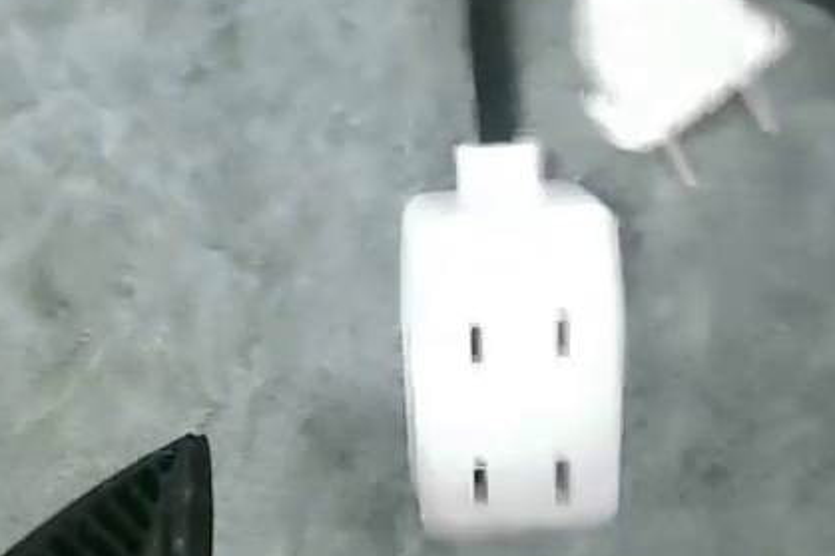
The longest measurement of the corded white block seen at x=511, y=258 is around 6.3 cm.
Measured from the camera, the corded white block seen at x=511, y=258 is 13.4 cm away.
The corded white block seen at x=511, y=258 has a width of 3.3 cm.
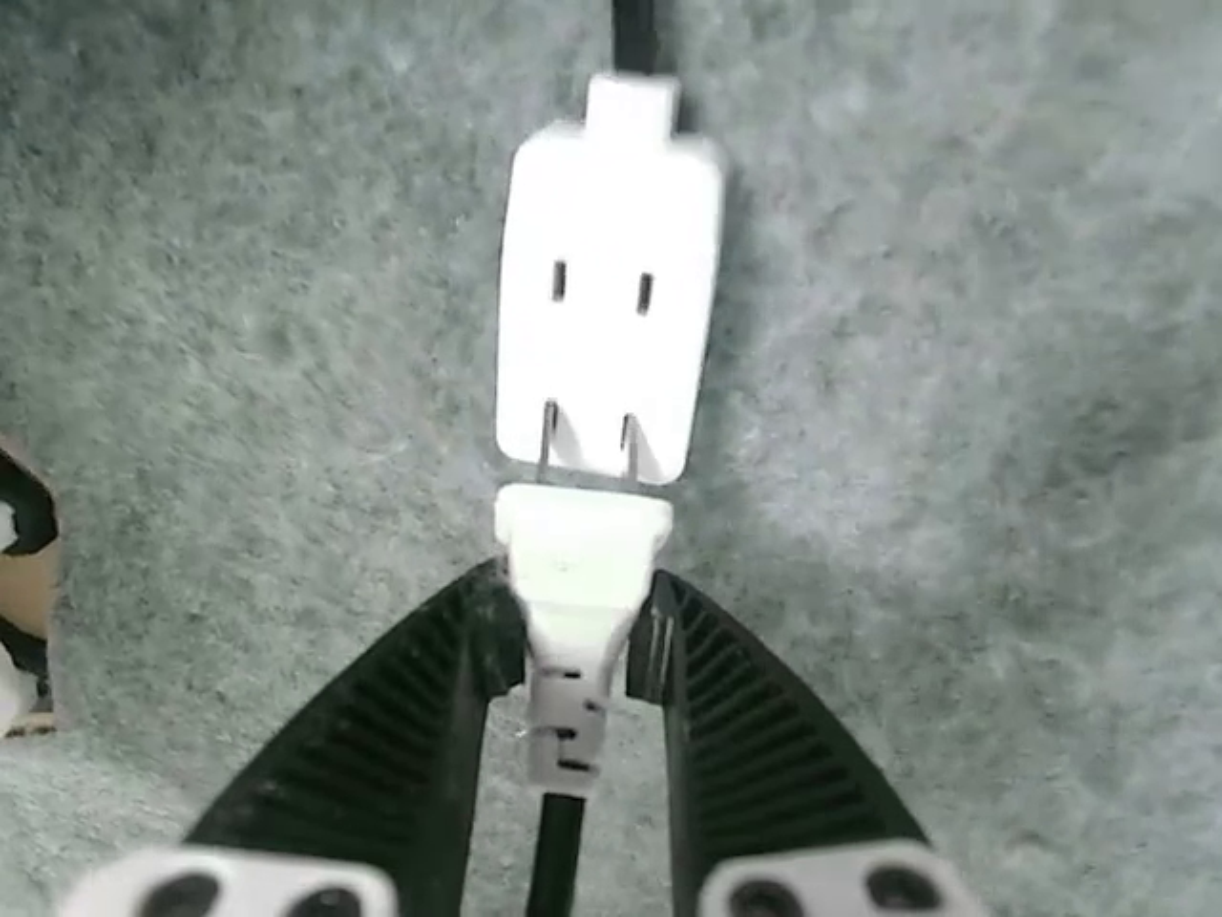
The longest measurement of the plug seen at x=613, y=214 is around 5.5 cm.
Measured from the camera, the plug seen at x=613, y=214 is 11.5 cm away.
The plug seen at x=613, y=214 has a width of 3.0 cm.
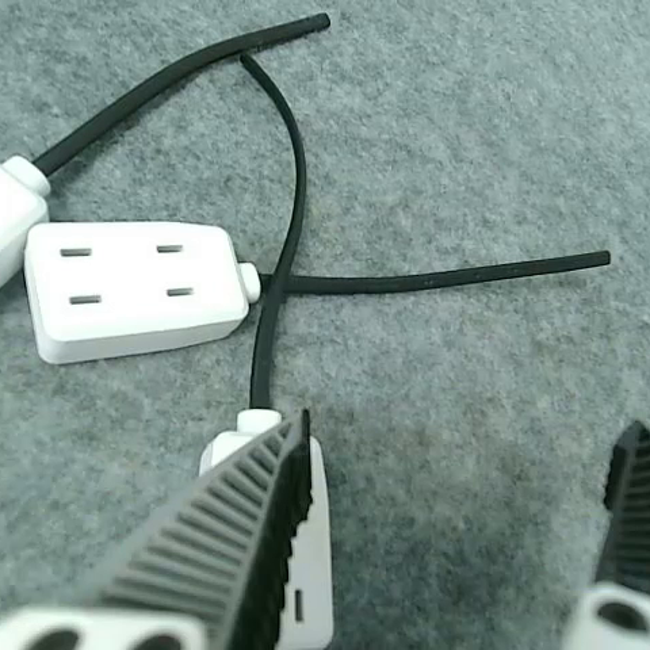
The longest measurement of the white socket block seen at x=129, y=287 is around 5.6 cm.
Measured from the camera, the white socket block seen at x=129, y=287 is 14.5 cm away.
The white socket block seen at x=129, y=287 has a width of 3.2 cm.
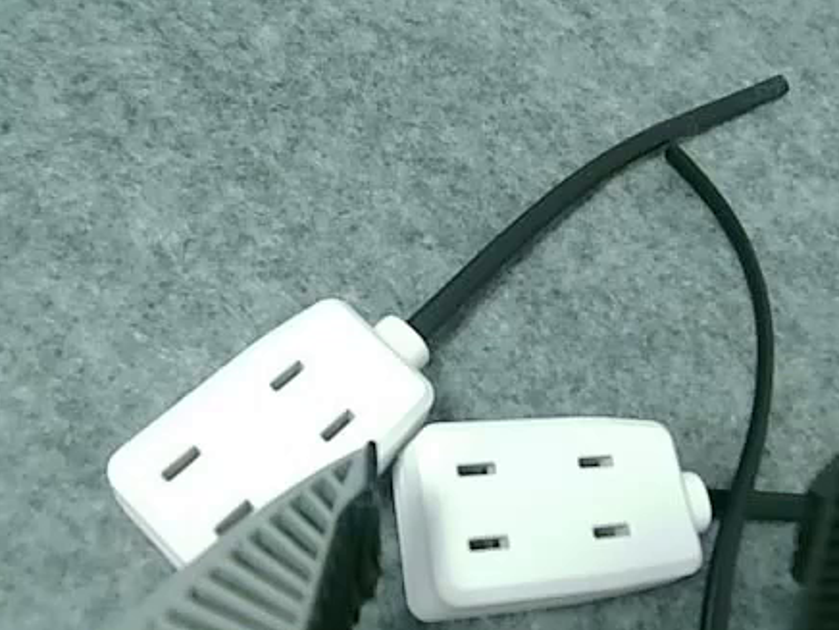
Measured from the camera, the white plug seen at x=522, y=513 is 14.1 cm away.
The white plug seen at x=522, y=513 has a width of 3.0 cm.
